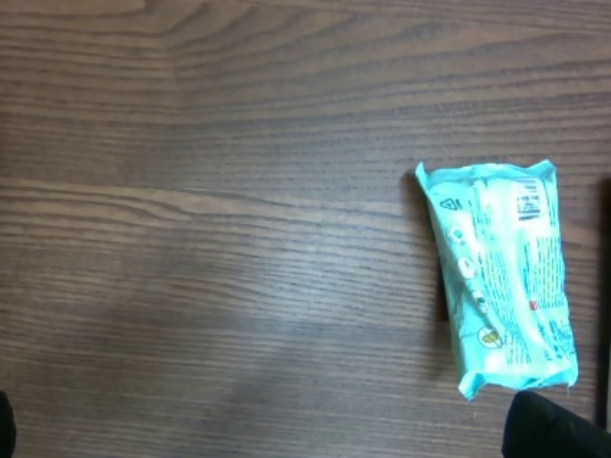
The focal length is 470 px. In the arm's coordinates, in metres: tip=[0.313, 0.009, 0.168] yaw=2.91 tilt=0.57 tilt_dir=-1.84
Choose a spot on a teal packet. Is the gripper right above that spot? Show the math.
Teal packet: pixel (503, 273)
Going straight down, the gripper lands at: (244, 345)
Gap right in the picture ≈ 0.140 m
Gap up in the picture ≈ 0.040 m
Picture right, in the arm's axes = (cos(yaw), sin(yaw)) = (cos(2.91), sin(2.91)) = (-0.973, 0.230)
Picture up, in the arm's axes = (-sin(yaw), cos(yaw)) = (-0.230, -0.973)
Move = gap right × picture right + gap up × picture up = 0.140 × (-0.973, 0.230) + 0.040 × (-0.230, -0.973) = (-0.145, -0.007) m
Goal = tip + move = (0.313, 0.009) + (-0.145, -0.007) = (0.168, 0.002) m
Length of the move = √((-0.145)² + (-0.007)²) = 0.145 m
Lined up (within 0.02 m)? 0.145 ≥ 0.02, so no
